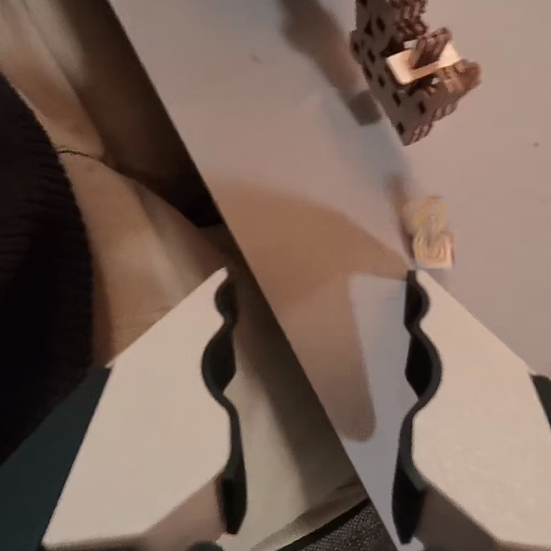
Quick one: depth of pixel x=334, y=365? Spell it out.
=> fifteen centimetres
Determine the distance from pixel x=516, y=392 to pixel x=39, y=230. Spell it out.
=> eighteen centimetres
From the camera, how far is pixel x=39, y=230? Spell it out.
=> nineteen centimetres
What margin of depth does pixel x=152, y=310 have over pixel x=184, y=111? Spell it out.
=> seven centimetres
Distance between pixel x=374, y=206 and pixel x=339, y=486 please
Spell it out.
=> twenty centimetres
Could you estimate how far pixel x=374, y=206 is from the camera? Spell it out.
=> sixteen centimetres
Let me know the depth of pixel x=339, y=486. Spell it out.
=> twenty-seven centimetres
